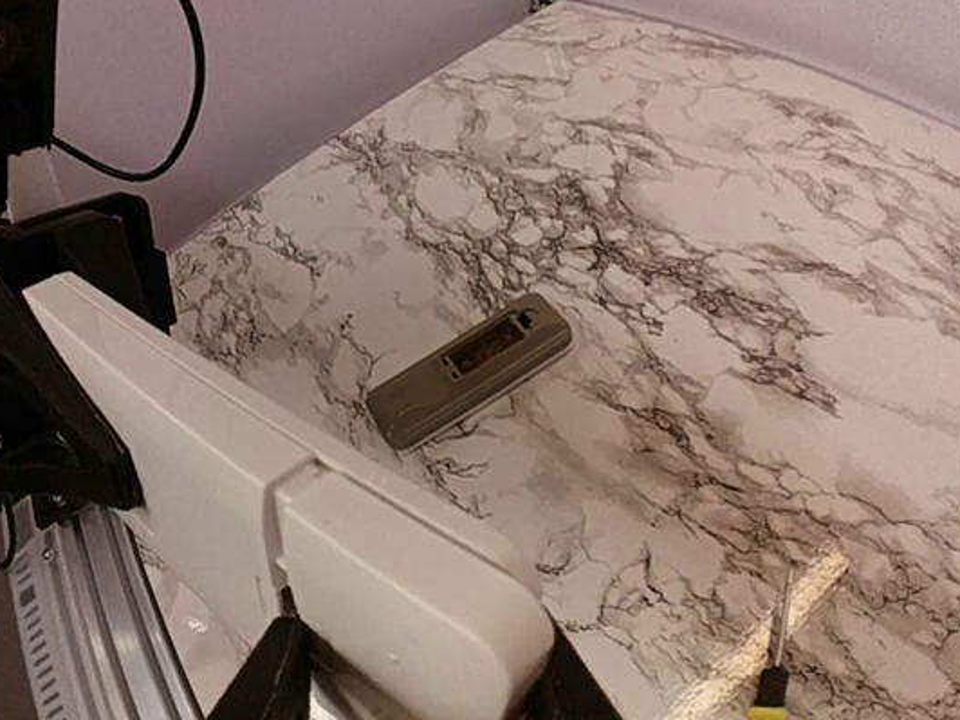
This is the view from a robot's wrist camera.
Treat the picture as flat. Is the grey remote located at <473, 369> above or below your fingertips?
above

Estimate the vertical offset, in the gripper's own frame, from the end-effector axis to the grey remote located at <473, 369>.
down: 10.0 cm

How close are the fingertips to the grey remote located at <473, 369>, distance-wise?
28.0 cm

